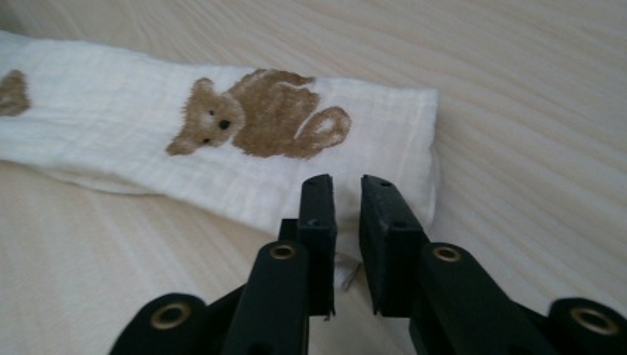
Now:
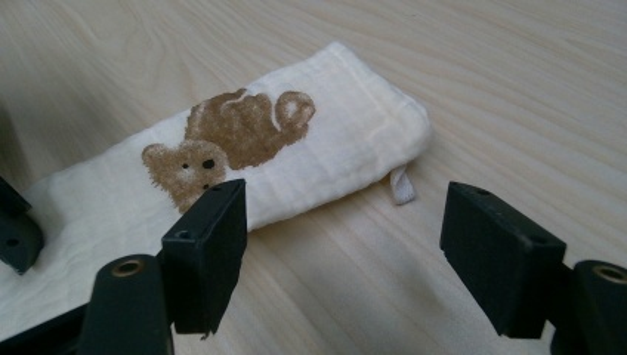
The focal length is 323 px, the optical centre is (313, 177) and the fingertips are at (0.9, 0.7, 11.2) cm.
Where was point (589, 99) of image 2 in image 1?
[602, 96]
